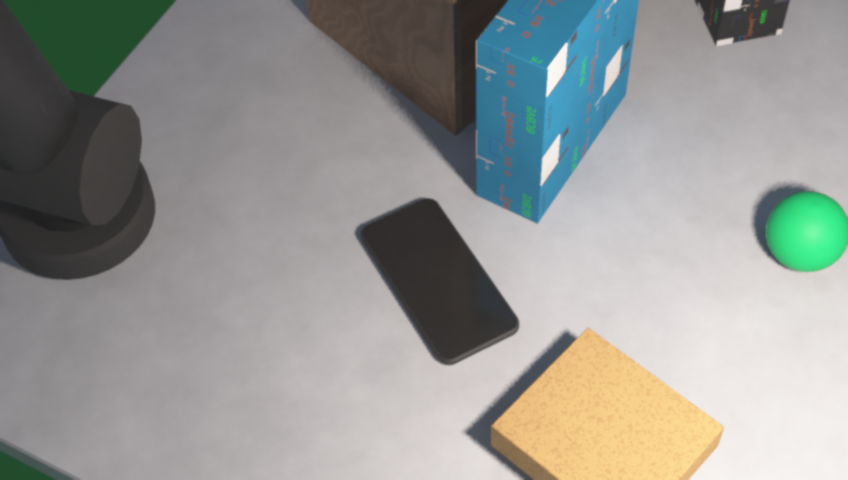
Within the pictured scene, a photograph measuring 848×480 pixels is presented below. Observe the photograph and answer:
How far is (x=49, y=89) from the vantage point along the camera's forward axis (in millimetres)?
996

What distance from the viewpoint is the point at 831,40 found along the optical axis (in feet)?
4.16

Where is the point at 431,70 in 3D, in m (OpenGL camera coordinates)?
(0.007, 0.148, -1.176)

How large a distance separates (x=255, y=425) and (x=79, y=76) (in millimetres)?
1325

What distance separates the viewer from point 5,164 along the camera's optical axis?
1.04 metres

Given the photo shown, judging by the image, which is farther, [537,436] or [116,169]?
[116,169]

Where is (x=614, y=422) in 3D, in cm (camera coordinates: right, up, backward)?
(14.3, -13.7, -101.2)

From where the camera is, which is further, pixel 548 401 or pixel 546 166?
pixel 546 166

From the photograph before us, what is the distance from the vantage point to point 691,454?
99.5 cm

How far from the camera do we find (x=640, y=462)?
39.07 inches

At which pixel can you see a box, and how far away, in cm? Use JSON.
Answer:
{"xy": [604, 421], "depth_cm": 101.2}

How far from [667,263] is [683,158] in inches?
4.50

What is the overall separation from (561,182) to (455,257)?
11.9cm

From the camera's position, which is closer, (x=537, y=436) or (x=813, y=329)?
(x=537, y=436)

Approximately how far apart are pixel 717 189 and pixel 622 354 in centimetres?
21.2

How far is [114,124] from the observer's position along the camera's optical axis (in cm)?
107.3

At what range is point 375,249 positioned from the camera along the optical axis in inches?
44.86

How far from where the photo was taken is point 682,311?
1105mm
